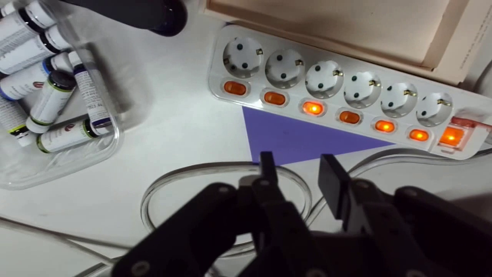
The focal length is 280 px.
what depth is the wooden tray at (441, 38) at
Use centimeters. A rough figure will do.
roughly 30 cm
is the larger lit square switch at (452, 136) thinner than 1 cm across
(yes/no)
no
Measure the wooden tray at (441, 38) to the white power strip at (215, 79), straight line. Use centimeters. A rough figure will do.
roughly 24 cm
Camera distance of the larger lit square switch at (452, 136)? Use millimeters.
roughly 315 mm
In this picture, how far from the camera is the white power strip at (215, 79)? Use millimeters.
roughly 278 mm
